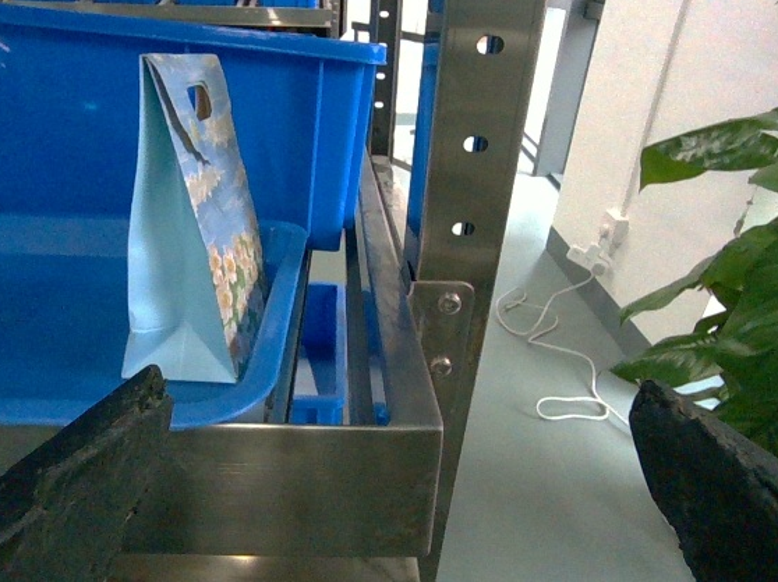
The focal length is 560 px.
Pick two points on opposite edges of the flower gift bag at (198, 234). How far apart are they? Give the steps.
Real size ≈ 17.6 cm
Endpoints: (192, 381), (207, 55)
Apparent size = √((207 − 192)² + (381 − 55)²) = 326 px
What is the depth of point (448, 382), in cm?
36.9
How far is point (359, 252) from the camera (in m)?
0.419
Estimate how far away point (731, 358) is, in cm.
80.4
